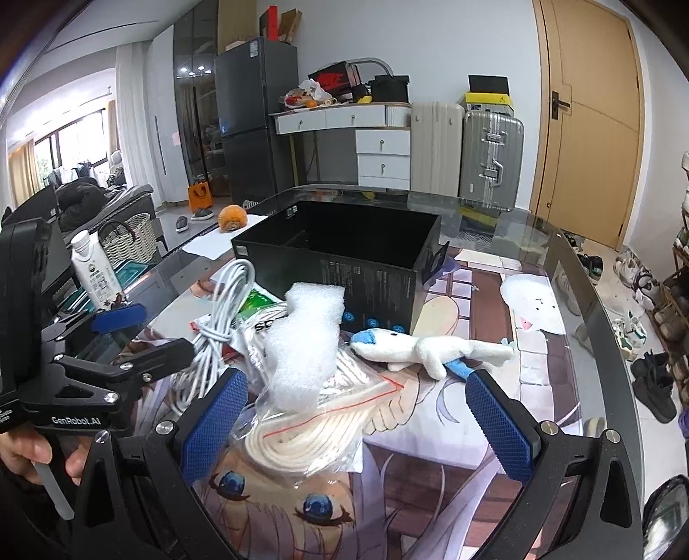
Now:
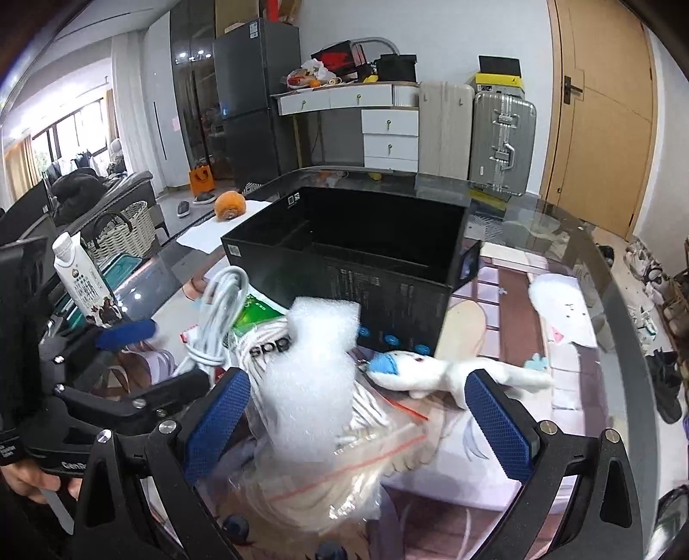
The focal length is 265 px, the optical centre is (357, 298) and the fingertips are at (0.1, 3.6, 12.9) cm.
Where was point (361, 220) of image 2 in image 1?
[351, 230]
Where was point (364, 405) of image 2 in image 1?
[347, 366]
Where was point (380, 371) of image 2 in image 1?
[361, 341]
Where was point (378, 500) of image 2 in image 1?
[360, 453]
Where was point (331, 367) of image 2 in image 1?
[320, 334]
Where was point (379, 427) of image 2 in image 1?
[359, 384]
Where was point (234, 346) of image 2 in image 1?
[240, 327]
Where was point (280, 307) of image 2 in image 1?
[280, 299]
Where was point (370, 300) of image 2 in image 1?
[354, 287]
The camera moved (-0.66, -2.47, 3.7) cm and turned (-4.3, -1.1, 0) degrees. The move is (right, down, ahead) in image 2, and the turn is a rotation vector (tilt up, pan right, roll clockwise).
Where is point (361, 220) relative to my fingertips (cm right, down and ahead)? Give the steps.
Same point in image 1: (351, 230)
Lens distortion: small
Without the rotation = (351, 230) rotated by (4.3, 1.1, 0) degrees = (356, 208)
Disparity in y = 208 − 220 = -12 px
Pixels from centre = 208 − 298 = -90 px
Depth = (focal length × move down − pixels from centre × move ahead) / disparity = (265 × (-2.47) − (-90) × 3.7) / (-12) = (-654.55 − (-333)) / (-12) = -321.55 / (-12) = 26.8 cm
Right of the camera ≈ 0.4 cm
Down from the camera ≈ -8.1 cm
Offset = (right, down, depth) − fingertips = (0.4, -8.1, 26.8) − (0.1, 3.6, 12.9) = (0.3, -11.7, 13.9) cm
Between the fingers? no
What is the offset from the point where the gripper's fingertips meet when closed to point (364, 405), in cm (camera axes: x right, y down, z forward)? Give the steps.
Same point in image 1: (347, 366)
Lens distortion: too large to triangulate
Estimated depth ≈ 12.7 cm
Right of the camera ≈ 0.3 cm
Down from the camera ≈ 5.4 cm
Offset = (right, down, depth) − fingertips = (0.3, 5.4, 12.7) − (0.1, 3.6, 12.9) = (0.2, 1.8, -0.2) cm
Between the fingers? maybe
